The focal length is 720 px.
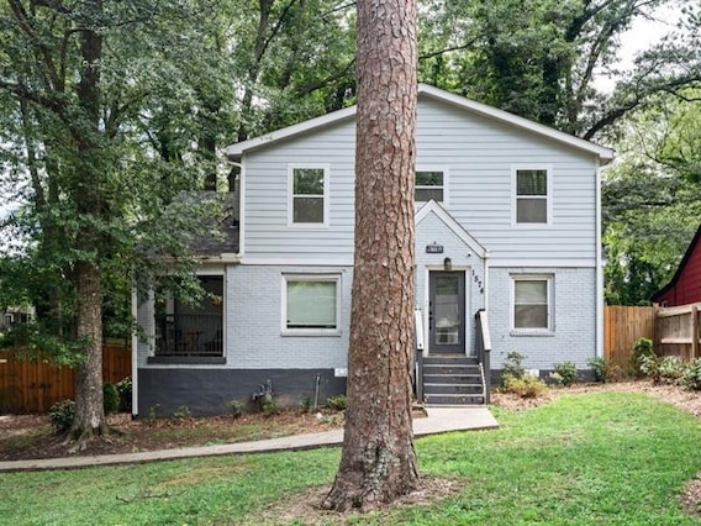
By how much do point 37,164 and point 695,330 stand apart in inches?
472

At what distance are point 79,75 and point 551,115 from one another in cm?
1643

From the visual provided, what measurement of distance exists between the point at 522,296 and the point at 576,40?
41.1 feet

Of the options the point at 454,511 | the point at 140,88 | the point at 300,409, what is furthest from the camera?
the point at 300,409

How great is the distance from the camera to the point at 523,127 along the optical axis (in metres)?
15.4

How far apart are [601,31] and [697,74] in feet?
12.6

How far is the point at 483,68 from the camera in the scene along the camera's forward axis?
80.4 ft

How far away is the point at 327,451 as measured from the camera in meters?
9.62

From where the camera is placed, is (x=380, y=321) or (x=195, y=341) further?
(x=195, y=341)

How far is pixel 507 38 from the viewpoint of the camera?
22177mm

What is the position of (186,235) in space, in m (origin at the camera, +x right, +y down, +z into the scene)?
(-2.95, -0.50, 12.99)

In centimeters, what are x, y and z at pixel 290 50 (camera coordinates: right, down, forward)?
(-196, -699, 2362)

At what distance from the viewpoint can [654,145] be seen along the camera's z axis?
111 ft

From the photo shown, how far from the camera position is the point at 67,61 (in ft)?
39.5

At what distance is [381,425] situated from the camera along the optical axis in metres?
5.88

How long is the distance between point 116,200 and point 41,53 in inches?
103

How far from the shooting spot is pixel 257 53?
76.6ft

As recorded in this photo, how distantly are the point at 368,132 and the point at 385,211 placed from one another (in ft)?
2.34

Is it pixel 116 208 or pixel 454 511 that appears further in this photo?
pixel 116 208

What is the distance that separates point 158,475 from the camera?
28.8 feet

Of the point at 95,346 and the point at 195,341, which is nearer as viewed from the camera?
the point at 95,346

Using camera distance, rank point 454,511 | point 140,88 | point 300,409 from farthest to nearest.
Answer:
point 300,409 > point 140,88 > point 454,511

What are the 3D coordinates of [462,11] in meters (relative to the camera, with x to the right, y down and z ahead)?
(3.59, -8.07, 23.05)
